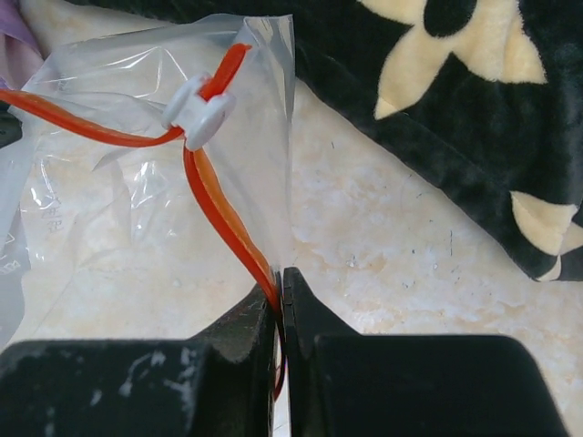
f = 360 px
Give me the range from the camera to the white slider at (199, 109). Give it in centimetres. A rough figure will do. approximately 10 cm
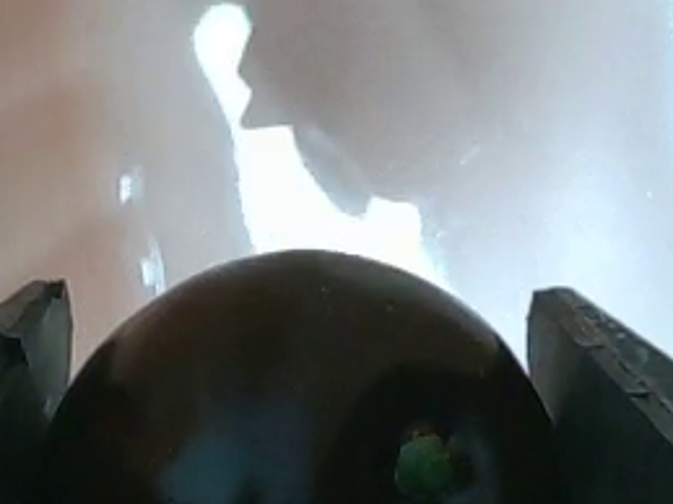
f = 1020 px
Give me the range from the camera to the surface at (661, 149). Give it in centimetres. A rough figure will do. approximately 20 cm
